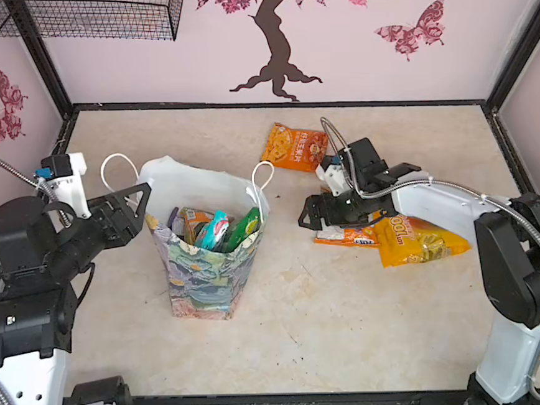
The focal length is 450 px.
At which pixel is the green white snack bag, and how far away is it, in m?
(250, 223), 0.773 m
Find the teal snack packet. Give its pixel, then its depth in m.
(216, 235), 0.743 m
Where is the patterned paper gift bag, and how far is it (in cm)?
(206, 231), 73.3 cm
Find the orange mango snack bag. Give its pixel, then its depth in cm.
(195, 219), 89.9 cm
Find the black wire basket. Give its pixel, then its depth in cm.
(59, 4), 122.6 cm
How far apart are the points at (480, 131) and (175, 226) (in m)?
0.83
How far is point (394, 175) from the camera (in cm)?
71.5
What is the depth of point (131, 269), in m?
0.94
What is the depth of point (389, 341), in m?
0.85
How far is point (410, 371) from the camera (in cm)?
81.8
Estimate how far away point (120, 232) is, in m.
0.59
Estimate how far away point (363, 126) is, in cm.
119.0
